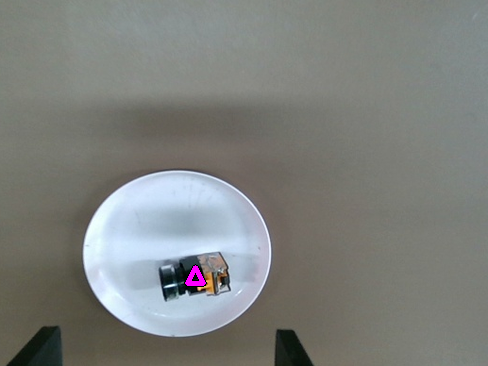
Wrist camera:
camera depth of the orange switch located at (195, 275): 14 inches
